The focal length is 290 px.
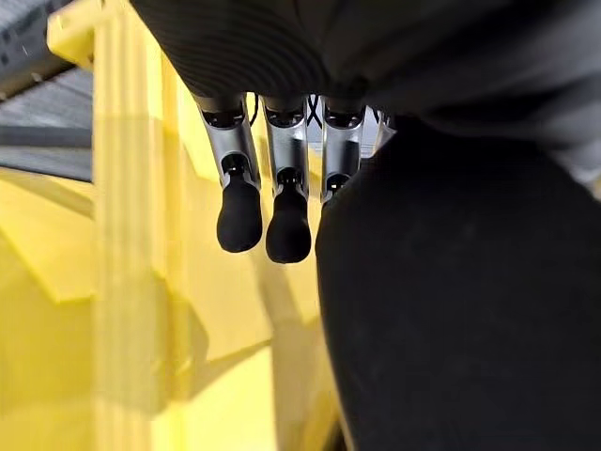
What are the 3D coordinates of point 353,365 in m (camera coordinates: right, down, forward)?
(0.009, 0.024, 0.058)

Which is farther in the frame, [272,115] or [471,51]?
[272,115]

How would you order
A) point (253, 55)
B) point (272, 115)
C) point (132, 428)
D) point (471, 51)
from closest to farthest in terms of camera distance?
1. point (471, 51)
2. point (253, 55)
3. point (272, 115)
4. point (132, 428)

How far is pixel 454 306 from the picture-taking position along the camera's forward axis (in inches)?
1.97

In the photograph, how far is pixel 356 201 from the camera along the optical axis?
68 mm

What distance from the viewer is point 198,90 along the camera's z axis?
0.086 metres

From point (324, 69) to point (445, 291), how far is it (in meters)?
0.054

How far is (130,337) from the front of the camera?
174mm

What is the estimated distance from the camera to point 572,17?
36 millimetres

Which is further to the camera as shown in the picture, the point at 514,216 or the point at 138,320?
the point at 138,320

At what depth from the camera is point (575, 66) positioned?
0.136ft

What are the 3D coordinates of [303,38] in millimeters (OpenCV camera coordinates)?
(-1, -40, 59)

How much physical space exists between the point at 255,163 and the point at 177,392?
144mm

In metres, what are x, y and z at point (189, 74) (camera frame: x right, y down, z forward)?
(-0.032, -0.045, 0.079)

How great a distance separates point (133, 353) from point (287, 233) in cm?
12.7

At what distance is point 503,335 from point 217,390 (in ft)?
0.665

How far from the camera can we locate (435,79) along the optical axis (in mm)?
50

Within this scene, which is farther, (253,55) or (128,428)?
(128,428)

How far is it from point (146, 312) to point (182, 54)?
14.7 cm

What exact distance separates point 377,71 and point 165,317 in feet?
0.562

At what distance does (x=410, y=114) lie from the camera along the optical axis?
6.2 cm

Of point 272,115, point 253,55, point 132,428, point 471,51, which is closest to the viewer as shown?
point 471,51

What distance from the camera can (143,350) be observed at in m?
0.171
